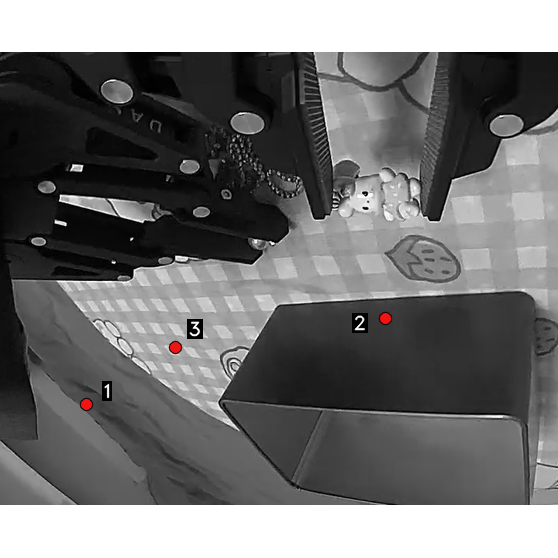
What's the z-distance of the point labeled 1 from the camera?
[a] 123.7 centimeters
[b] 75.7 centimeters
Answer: [a] 123.7 centimeters
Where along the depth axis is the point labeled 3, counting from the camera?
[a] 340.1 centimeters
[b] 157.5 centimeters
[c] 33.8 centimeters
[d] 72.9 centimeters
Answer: [c] 33.8 centimeters
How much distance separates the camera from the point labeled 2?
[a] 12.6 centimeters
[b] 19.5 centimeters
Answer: [b] 19.5 centimeters
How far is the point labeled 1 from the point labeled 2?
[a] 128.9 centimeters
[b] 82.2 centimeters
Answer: [a] 128.9 centimeters
